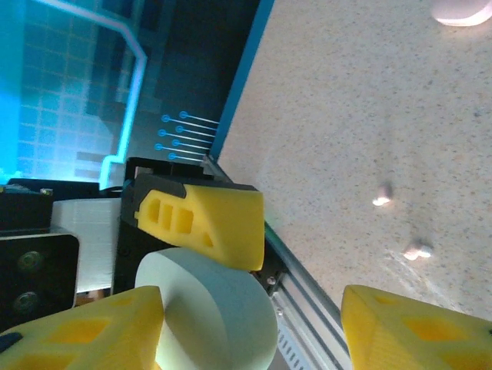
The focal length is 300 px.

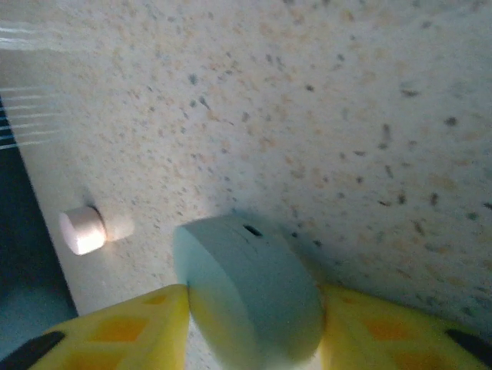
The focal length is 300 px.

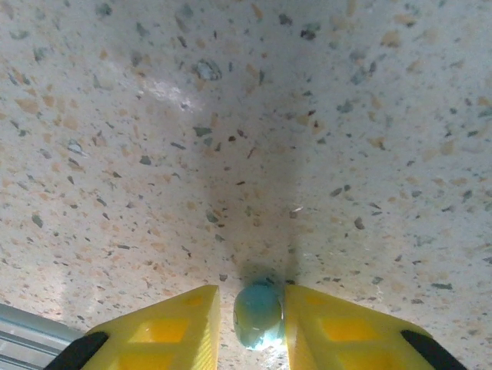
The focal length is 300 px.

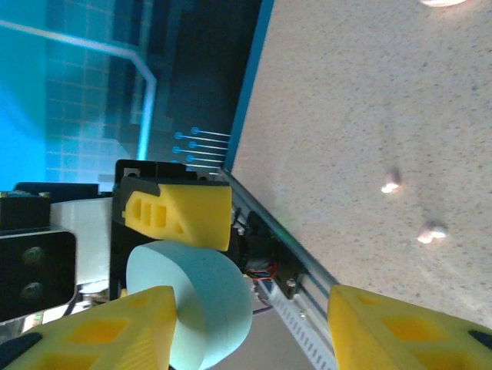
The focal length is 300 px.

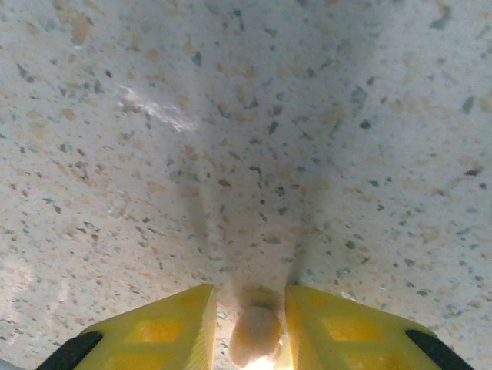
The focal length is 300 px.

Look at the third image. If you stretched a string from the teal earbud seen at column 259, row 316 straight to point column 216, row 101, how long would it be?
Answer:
around 62 millimetres
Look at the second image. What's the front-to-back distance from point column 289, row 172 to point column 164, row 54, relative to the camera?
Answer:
around 30 millimetres
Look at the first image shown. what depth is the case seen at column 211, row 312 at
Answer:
around 85 millimetres
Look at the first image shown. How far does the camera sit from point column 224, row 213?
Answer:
around 113 millimetres
